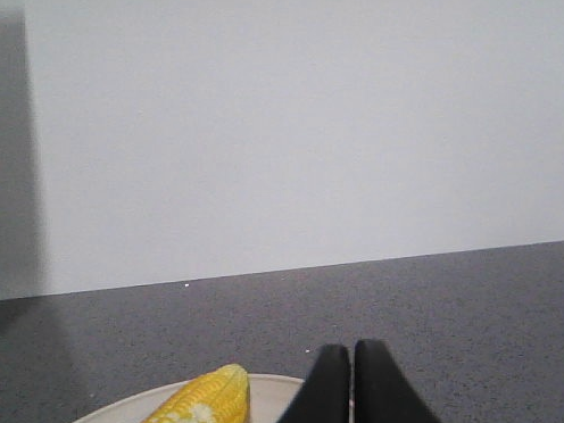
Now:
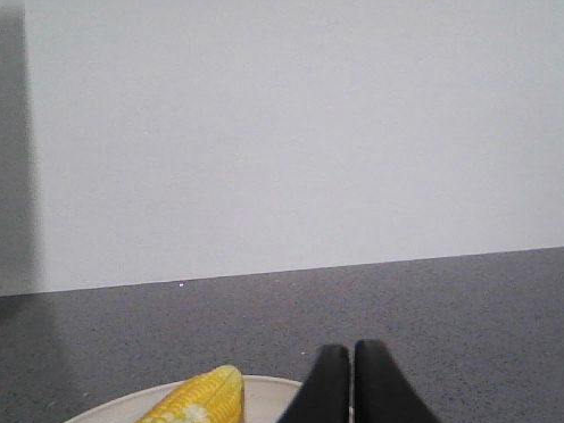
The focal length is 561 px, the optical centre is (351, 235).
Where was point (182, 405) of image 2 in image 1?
[188, 404]
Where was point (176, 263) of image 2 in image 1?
[181, 263]
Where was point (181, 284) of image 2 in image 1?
[186, 285]
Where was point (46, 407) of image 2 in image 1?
[53, 409]
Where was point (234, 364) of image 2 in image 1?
[240, 363]
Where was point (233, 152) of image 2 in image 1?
[235, 152]
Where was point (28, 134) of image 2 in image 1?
[31, 137]
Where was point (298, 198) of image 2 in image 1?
[301, 196]
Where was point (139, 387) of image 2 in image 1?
[145, 387]
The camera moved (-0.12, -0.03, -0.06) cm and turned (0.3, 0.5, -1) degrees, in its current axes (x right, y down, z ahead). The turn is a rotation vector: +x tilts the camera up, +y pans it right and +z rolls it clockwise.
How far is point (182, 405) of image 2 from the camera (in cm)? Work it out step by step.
Same point in image 1: (188, 404)
Lens distortion: small
Without the rotation = (188, 404) rotated by (-0.3, -0.5, 1) degrees = (179, 405)
Parallax in x = 179 - 182 = -3 px, too small to triangulate
Depth ≈ 28.8 cm
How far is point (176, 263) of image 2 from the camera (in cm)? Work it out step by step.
Same point in image 1: (181, 263)
Lens distortion: small
Without the rotation = (181, 263) rotated by (-0.3, -0.5, 1) degrees = (175, 263)
Parallax in x = 175 - 176 = -1 px, too small to triangulate
Depth ≈ 64.2 cm
